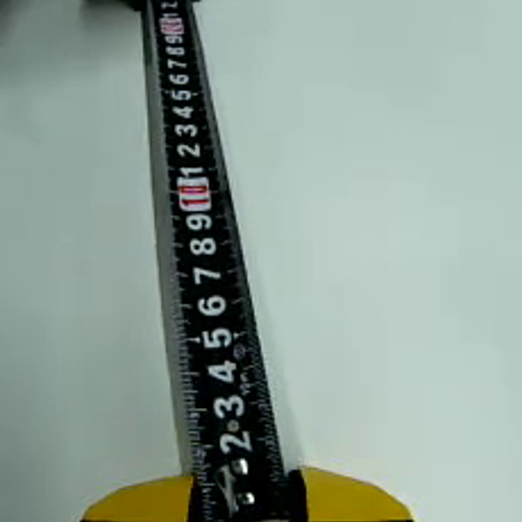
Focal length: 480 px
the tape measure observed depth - 12.3 cm
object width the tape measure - 2.5 cm
